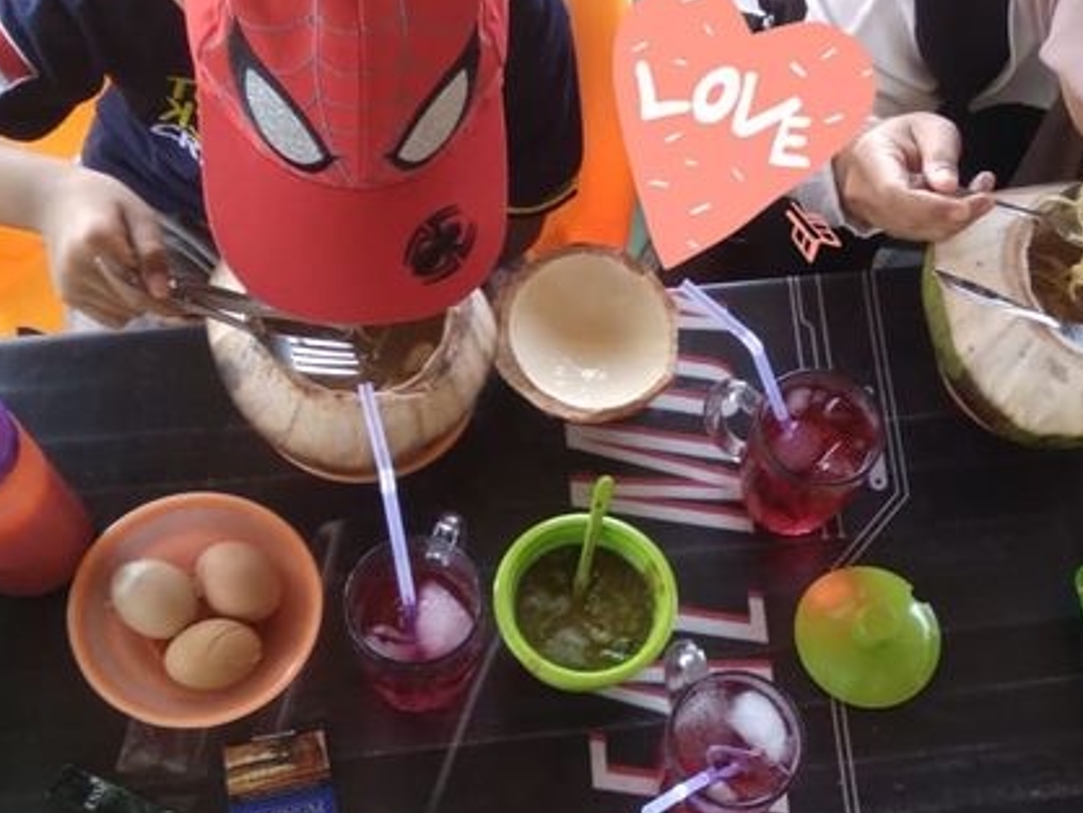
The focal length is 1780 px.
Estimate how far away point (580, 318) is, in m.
1.099
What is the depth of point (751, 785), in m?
1.010
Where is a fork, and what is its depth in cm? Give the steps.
Pixel: (248, 312)
Opposite edges: (97, 253), (362, 375)
Span in the image = sqrt((362 - 97)^2 + (375 - 253)^2) = 292 px
Physical span ≈ 16.6 cm
Distance = focal length * physical span / span in the image = 1780 * 16.6 / 292 = 101.2 cm
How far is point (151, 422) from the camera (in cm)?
109.5
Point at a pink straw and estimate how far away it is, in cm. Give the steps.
Pixel: (390, 505)
Opposite edges: (367, 383), (409, 632)
Span in the image = sqrt((409 - 367)^2 + (632 - 383)^2) = 253 px
Physical span ≈ 13.8 cm
Distance = focal length * physical span / span in the image = 1780 * 13.8 / 253 = 97.1 cm
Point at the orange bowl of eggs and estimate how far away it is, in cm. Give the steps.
Pixel: (196, 609)
Opposite edges: (74, 653), (315, 567)
Span in the image = sqrt((315 - 74)^2 + (653 - 567)^2) = 256 px
Physical span ≈ 14.1 cm
Distance = focal length * physical span / span in the image = 1780 * 14.1 / 256 = 98.0 cm
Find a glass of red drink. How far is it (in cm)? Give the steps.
Pixel: (429, 635)
Opposite edges: (411, 710), (440, 518)
Span in the image = sqrt((440 - 411)^2 + (710 - 518)^2) = 194 px
Physical span ≈ 11.1 cm
Distance = focal length * physical span / span in the image = 1780 * 11.1 / 194 = 101.8 cm
